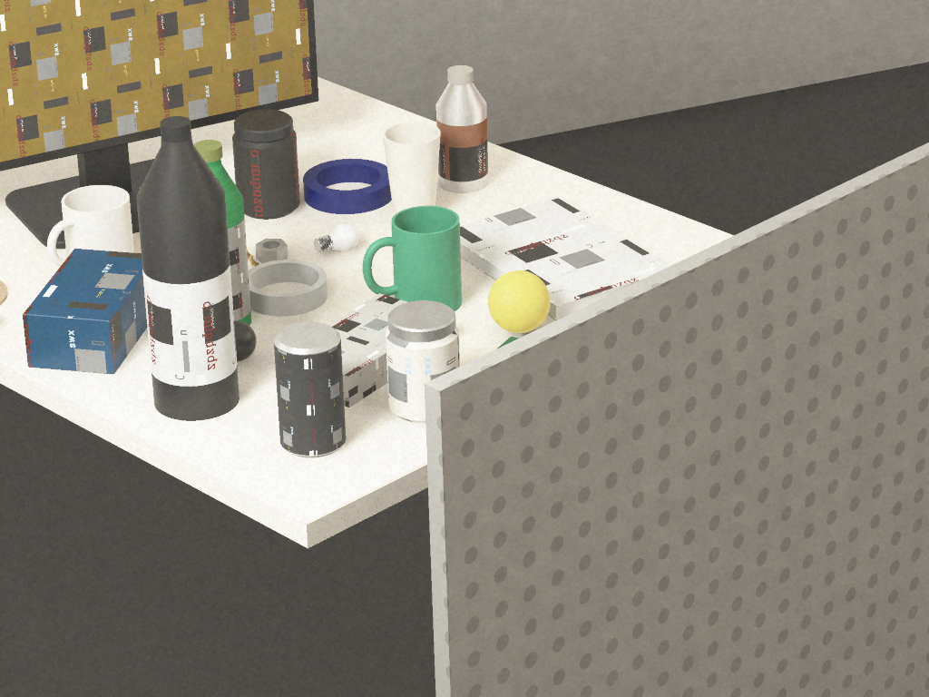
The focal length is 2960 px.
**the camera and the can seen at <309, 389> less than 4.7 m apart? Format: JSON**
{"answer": true}

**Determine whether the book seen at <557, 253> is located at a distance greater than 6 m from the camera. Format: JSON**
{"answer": false}

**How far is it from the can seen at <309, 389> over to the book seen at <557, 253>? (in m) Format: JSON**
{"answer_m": 0.50}

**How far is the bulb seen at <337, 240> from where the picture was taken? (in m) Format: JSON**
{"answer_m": 3.34}

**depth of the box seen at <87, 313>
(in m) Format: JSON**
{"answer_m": 3.09}

